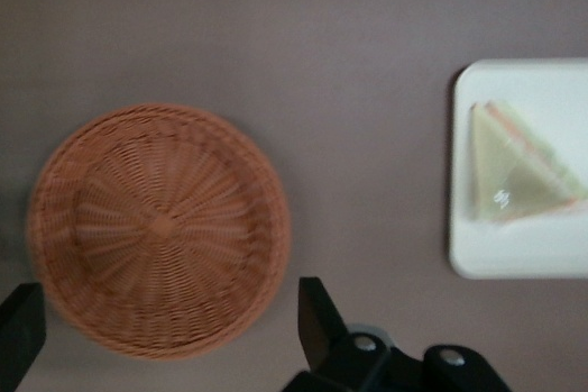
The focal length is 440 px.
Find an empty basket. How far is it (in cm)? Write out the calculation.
Position in the image: (159, 227)
Edge pixels: (28, 231), (288, 231)
Span in the image = 288 - 28 = 260 px
Actual span ≈ 29.0 cm
Distance = focal length × actual span / span in the image = 440 × 29.0 / 260 = 49.1 cm
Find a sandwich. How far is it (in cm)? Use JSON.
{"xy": [514, 176], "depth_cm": 53.4}
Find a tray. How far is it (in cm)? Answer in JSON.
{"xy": [531, 257], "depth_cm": 54.3}
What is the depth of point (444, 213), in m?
0.54
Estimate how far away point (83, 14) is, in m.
0.52
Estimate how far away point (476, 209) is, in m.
0.54
